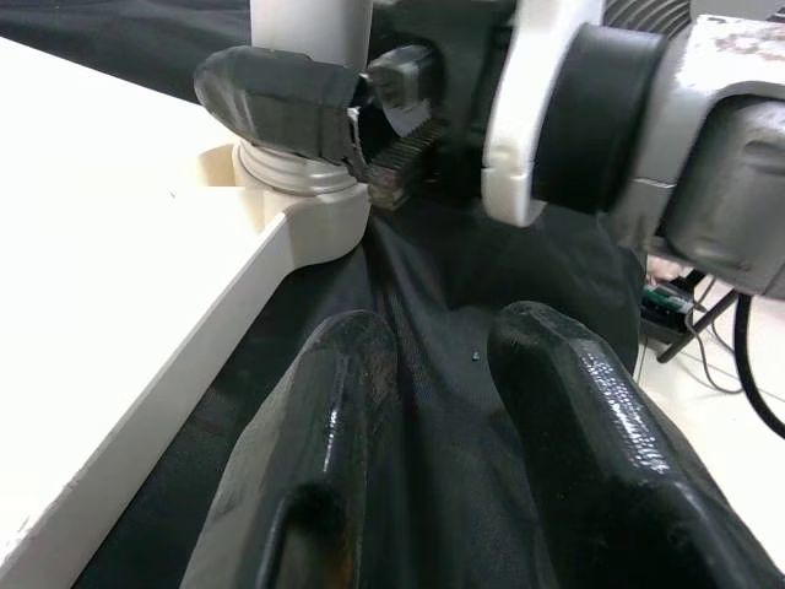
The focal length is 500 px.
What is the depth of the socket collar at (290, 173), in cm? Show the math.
Actual span ≈ 4.5 cm
Edge pixels: (234, 158), (346, 188)
Apparent span = √((346 − 234)² + (188 − 158)²) = 116 px
Distance = focal length × actual span / apparent span = 500 × 4.5 / 116 = 19.4 cm
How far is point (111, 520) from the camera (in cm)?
13.6
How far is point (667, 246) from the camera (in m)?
0.115
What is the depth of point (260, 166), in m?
0.186
